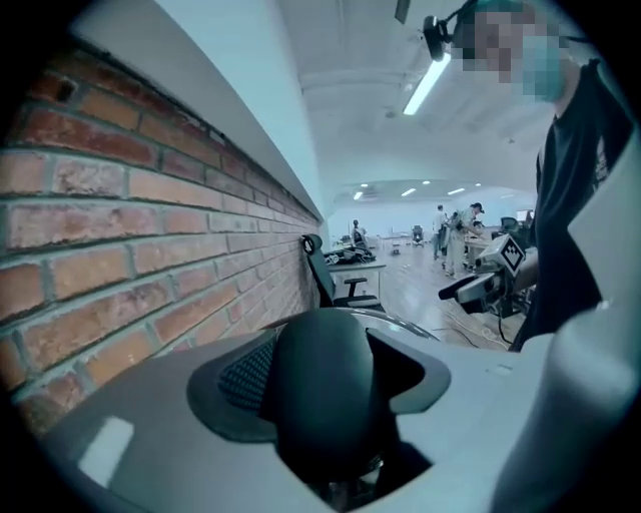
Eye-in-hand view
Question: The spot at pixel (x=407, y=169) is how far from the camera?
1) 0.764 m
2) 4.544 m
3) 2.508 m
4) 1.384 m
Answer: 3

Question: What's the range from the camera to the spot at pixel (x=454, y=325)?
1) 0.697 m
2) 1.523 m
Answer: 2

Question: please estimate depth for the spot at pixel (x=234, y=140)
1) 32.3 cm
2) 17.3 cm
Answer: 1

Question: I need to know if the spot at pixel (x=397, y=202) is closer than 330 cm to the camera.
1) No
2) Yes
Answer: 1

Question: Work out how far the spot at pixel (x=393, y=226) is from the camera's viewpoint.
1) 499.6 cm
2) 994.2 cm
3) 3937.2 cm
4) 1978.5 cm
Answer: 1

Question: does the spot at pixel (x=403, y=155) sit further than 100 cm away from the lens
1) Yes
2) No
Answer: 1

